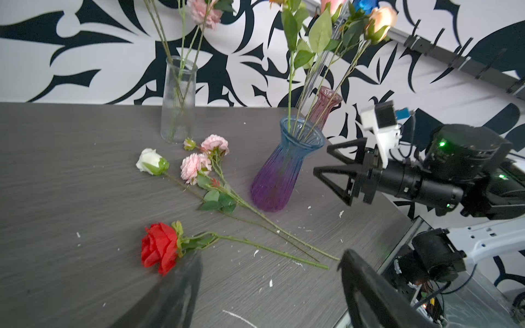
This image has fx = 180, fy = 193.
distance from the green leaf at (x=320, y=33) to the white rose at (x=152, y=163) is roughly 43.4 cm
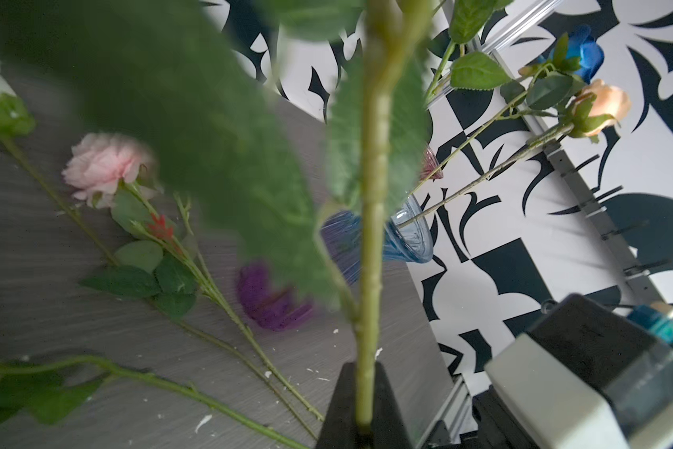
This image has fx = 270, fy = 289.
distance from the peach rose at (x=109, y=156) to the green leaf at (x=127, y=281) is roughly 10.2 cm
